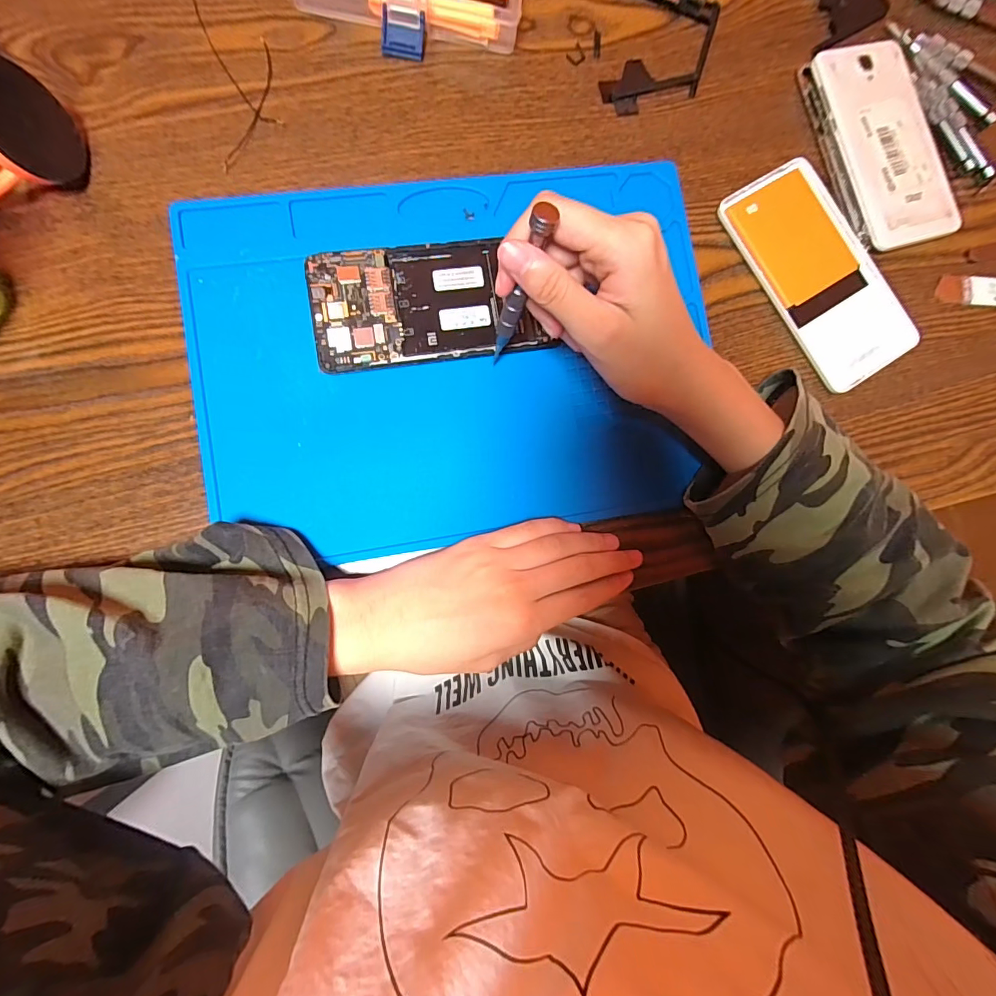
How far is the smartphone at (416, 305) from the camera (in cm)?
28.3
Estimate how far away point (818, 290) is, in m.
0.312
